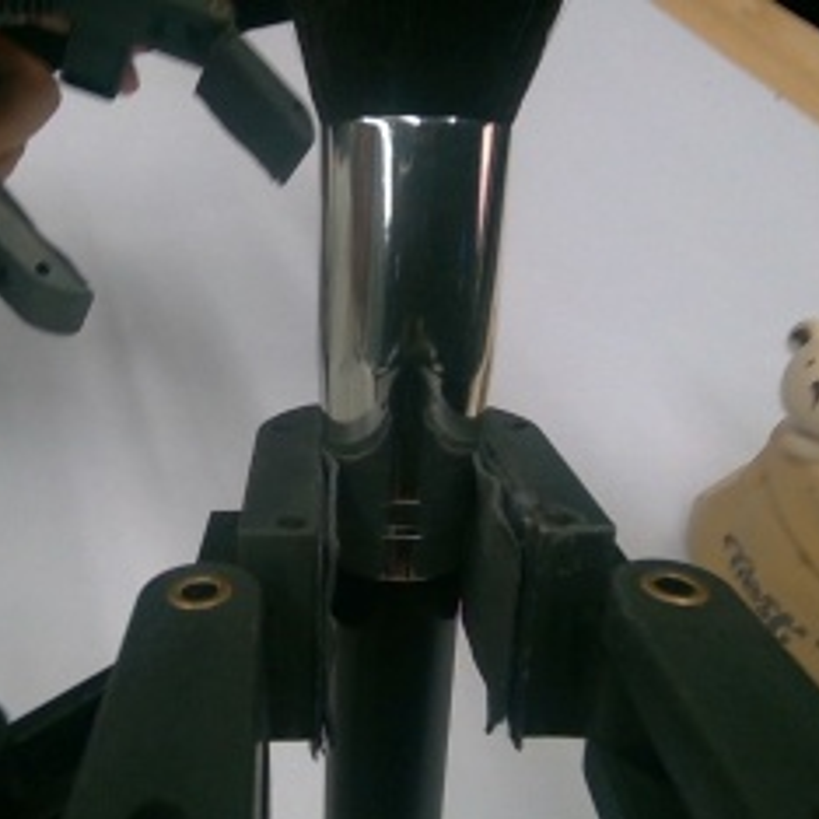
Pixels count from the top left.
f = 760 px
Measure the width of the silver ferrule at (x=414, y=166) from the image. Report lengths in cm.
1.9 cm
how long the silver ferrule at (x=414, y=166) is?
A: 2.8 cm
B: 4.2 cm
A
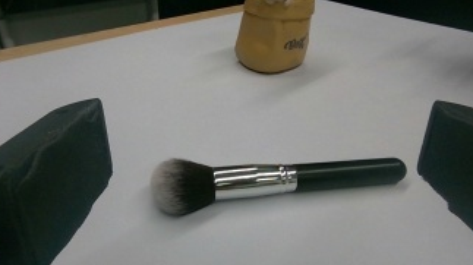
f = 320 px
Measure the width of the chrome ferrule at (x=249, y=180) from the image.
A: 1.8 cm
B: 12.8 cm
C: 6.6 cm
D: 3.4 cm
A
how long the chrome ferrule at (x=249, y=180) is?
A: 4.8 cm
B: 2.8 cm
A
